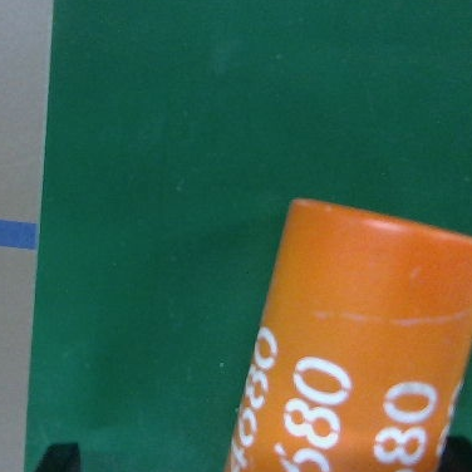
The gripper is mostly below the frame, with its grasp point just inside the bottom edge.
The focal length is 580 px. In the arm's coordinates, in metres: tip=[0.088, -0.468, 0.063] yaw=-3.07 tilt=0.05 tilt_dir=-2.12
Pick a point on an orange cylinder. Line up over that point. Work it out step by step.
Orange cylinder: pixel (374, 305)
Where the gripper would land: (253, 453)
Offset right in the image ≈ 0.021 m
Offset up in the image ≈ 0.048 m
Image right, in the arm's axes = (cos(yaw), sin(yaw)) = (cos(-3.07), sin(-3.07)) = (-0.997, -0.072)
Image up, in the arm's axes = (-sin(yaw), cos(yaw)) = (0.072, -0.997)
Move = offset right · image right + offset up · image up = 0.021 · (-0.997, -0.072) + 0.048 · (0.072, -0.997) = (-0.017, -0.049) m
New position = tip + move = (0.088, -0.468) + (-0.017, -0.049) = (0.071, -0.517) m
Distance to move = √((-0.017)² + (-0.049)²) = 0.052 m
Lined up before the move (within 0.02 m)? 0.052 ≥ 0.02, so no
